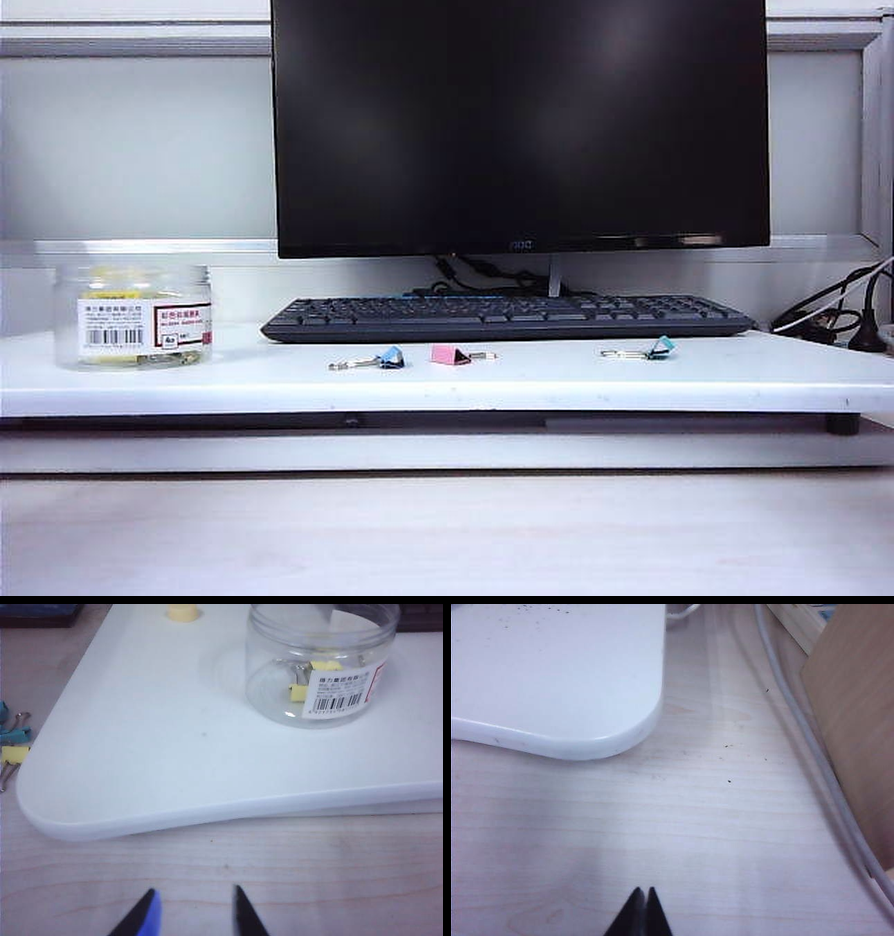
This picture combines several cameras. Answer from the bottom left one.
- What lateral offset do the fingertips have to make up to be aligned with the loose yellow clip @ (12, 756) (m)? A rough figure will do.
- Left 0.18 metres.
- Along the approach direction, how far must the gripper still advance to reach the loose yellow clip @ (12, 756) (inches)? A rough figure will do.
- 7 inches.
